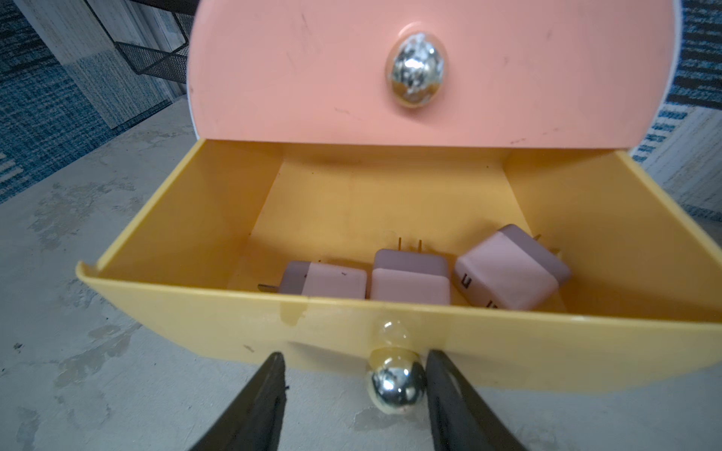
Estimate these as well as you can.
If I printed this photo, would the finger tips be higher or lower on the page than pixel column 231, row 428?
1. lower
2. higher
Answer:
2
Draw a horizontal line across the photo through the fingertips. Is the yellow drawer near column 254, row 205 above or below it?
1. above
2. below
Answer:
1
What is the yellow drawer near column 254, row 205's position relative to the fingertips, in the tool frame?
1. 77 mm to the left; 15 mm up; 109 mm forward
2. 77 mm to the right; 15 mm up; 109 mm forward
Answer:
1
